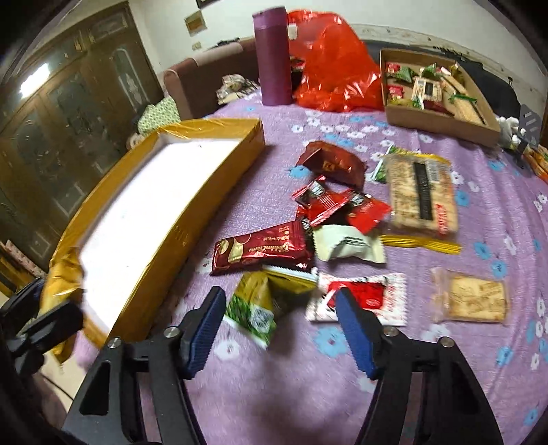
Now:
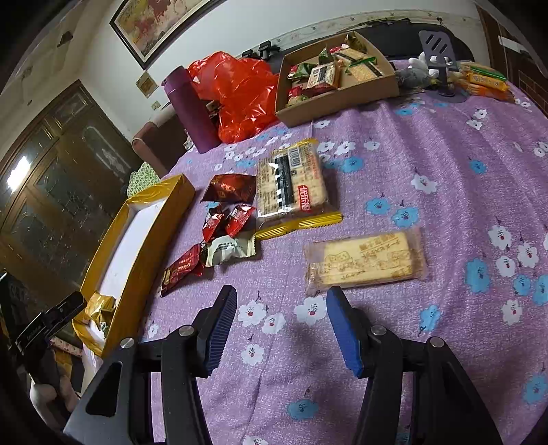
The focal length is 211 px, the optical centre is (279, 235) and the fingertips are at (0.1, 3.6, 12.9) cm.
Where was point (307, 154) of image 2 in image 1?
[444, 174]
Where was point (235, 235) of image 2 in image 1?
[367, 231]
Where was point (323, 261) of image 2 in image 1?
[455, 292]
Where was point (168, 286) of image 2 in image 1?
[233, 265]
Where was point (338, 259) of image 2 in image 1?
[466, 294]
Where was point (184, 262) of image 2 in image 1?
[272, 240]
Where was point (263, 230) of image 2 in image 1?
[390, 236]
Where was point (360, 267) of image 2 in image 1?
[479, 306]
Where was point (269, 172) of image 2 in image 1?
[406, 172]
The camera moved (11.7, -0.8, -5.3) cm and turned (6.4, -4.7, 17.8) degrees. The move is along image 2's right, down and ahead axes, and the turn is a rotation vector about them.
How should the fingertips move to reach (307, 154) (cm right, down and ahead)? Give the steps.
In image 1: (444, 174)
Lens distortion: too large to triangulate
Estimated depth: about 19.7 cm
Right of the camera: about 2.7 cm
Down from the camera: about -8.0 cm
Offset = (right, down, depth) - fingertips = (2.7, -8.0, 19.7) - (0.1, 3.6, 12.9) = (2.6, -11.6, 6.8) cm
Would the fingertips close on that exact spot? no
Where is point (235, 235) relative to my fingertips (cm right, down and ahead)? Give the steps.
In image 1: (367, 231)
Lens distortion: small
Corrected for the turn = (367, 231) rotated by (-6.4, 4.7, -17.8) degrees = (385, 224)
Parallax in x = 385 - 235 = 150 px
Pixels from centre = 385 - 279 = 106 px
Depth = (focal length * move right - pixels from centre * move ahead) / parallax = (211 * 11.7 - 106 * (-5.3)) / 150 = (2468.7 - (-561.8)) / 150 = 3030.5 / 150 = 20.2 cm
Right of the camera = (x - centre x) * depth / focal length = (235 - 279) * 20.2 / 211 = -4.2 cm
Down from the camera = (y - centre y) * depth / focal length = (235 - 235) * 20.2 / 211 = 0.0 cm
Offset = (right, down, depth) - fingertips = (-4.2, 0.0, 20.2) - (0.1, 3.6, 12.9) = (-4.3, -3.6, 7.3) cm
Would the fingertips close on that exact spot? no
